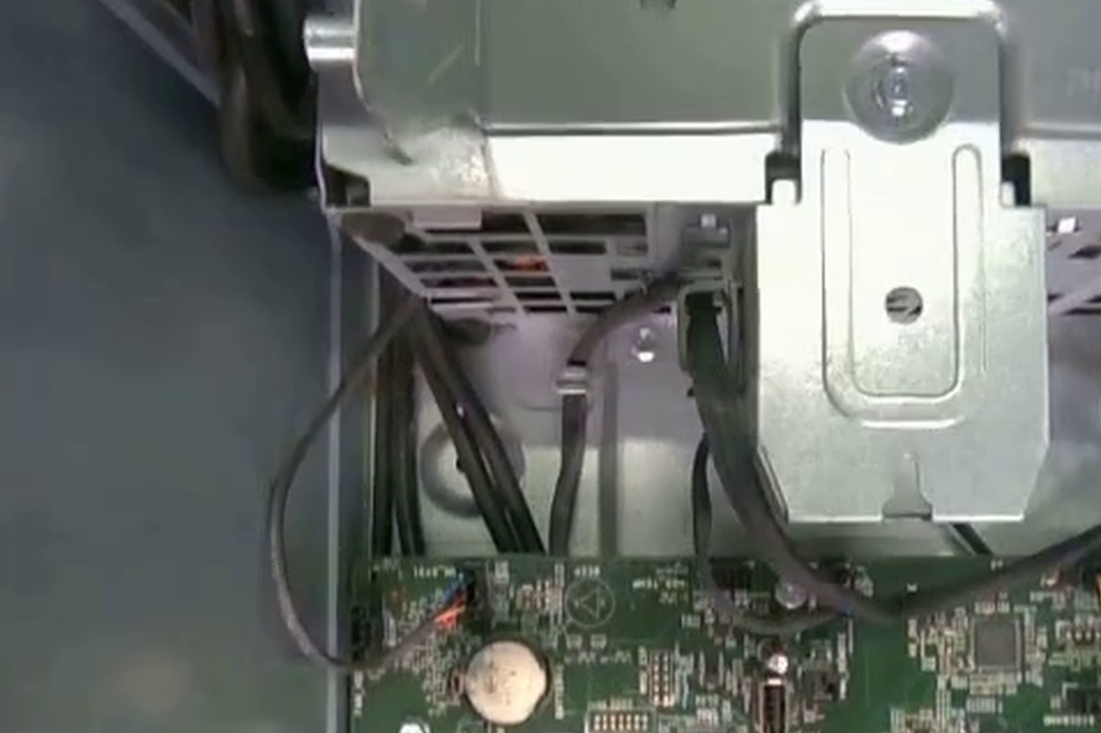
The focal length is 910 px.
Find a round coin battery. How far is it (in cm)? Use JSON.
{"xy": [505, 674], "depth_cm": 22.5}
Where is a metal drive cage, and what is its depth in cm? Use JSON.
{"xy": [894, 266], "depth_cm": 15.2}
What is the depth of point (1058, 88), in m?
0.154
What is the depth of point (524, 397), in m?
0.251
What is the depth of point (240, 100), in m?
0.151
